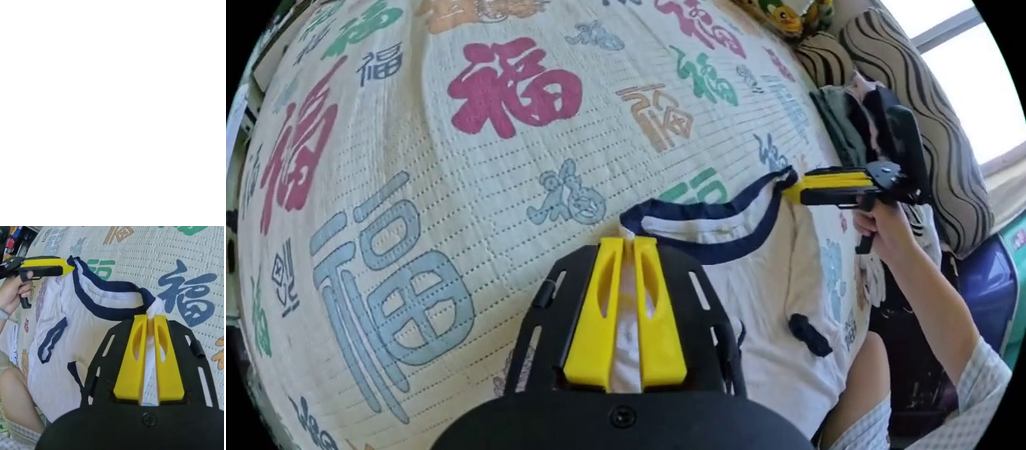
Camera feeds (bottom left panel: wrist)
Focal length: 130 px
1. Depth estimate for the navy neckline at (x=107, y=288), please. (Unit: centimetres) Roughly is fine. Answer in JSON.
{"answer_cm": 18}
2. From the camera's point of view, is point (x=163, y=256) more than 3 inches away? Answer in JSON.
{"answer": true}
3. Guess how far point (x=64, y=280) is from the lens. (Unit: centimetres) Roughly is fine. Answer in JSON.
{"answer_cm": 24}
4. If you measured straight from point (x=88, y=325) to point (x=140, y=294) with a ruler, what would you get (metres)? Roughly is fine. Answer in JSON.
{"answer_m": 0.09}
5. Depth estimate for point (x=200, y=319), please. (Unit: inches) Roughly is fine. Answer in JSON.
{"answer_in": 4}
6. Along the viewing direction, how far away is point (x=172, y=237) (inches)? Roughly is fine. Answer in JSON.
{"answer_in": 5}
